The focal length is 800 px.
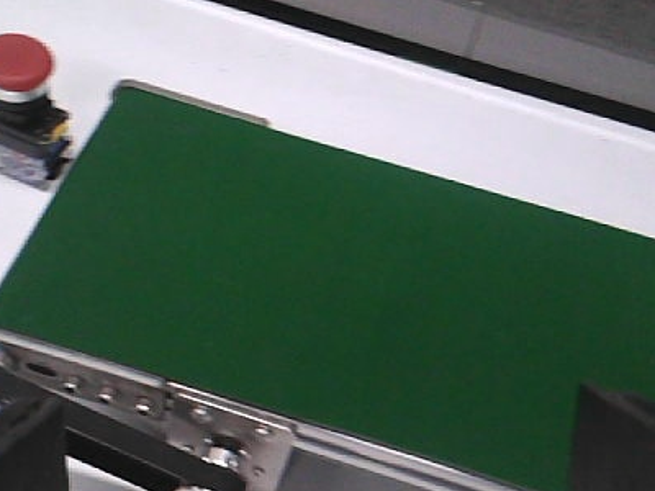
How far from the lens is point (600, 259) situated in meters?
0.383

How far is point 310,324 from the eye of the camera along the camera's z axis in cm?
33.2

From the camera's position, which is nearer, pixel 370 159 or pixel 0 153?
pixel 370 159

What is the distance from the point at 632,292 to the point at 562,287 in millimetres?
34

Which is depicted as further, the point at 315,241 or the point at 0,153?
the point at 0,153

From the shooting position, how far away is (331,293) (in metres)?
0.344

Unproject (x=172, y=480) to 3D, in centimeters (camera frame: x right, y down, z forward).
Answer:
(-6.1, 9.3, 31.5)

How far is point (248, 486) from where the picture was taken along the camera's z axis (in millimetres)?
348

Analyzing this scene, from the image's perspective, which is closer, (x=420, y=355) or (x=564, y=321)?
(x=420, y=355)

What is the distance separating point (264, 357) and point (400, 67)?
305 millimetres

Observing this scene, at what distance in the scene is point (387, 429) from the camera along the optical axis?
307 mm

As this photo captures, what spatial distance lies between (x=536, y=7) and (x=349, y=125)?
13.8 centimetres

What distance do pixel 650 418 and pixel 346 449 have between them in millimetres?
218

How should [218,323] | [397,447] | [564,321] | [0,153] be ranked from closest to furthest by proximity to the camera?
[397,447] → [218,323] → [564,321] → [0,153]

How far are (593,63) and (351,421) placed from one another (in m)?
0.348

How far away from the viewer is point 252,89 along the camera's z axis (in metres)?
0.519

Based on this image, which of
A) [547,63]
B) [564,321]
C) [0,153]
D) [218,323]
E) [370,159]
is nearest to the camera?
[218,323]

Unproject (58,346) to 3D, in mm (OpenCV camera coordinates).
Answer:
(-102, 38, 303)

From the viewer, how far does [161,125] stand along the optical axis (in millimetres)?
389

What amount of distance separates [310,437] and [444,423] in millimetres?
53

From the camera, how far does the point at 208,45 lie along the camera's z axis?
0.540m

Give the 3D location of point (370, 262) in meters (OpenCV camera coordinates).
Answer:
(0.019, 0.008, 0.358)

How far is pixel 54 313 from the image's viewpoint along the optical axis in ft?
1.031
